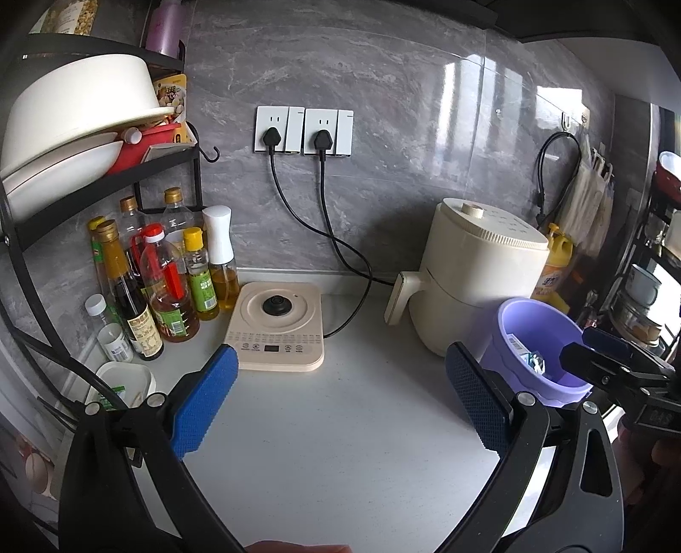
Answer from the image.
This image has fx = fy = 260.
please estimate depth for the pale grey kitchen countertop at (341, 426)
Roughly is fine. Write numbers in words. Thirteen inches.
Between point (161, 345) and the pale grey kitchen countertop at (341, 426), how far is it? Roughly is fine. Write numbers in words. Thirteen inches.
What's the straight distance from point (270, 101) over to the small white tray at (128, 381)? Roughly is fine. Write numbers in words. Twenty-one inches.
